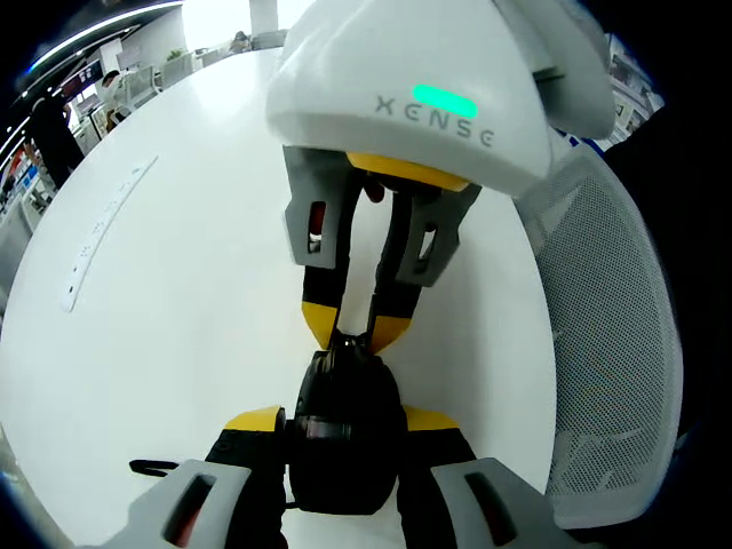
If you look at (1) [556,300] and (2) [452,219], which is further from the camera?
(1) [556,300]

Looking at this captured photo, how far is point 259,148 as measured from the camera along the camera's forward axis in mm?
289

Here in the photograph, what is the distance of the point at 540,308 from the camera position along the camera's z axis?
19.6 centimetres

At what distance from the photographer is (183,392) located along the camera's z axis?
155 mm

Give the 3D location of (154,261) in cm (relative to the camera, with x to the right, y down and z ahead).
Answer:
(-22.3, -3.1, 20.7)

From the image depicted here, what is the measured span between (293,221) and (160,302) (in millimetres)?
180

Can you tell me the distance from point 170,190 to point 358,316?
31.9cm

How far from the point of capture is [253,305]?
19.0cm

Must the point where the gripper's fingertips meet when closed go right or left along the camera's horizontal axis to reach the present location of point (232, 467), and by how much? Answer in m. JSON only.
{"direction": "left", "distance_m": 0.040}

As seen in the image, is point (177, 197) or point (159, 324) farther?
point (177, 197)

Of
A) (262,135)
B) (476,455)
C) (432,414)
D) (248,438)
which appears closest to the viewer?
(248,438)

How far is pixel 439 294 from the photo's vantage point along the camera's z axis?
0.653 feet

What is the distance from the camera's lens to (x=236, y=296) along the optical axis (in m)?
0.193

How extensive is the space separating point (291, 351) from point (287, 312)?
0.032 m

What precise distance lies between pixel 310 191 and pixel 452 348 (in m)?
0.156

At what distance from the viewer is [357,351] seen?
119mm

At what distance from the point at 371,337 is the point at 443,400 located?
8.1cm

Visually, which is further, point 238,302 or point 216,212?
point 216,212

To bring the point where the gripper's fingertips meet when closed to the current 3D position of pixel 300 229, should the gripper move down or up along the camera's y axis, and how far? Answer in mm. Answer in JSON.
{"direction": "up", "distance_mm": 90}

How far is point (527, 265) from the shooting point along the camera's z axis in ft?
0.711

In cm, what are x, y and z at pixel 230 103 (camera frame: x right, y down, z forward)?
(-28.5, -43.7, 39.2)

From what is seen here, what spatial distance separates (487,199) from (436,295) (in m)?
0.166

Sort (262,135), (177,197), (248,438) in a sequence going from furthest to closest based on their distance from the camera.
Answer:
(262,135), (177,197), (248,438)

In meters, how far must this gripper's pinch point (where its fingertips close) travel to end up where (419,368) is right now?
0.075

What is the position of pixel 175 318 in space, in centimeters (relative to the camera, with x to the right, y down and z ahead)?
(-16.4, 2.8, 18.2)

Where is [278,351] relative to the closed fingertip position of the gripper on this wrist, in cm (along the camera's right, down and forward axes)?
(-6.0, -1.0, 6.0)

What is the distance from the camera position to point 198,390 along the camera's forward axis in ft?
0.516
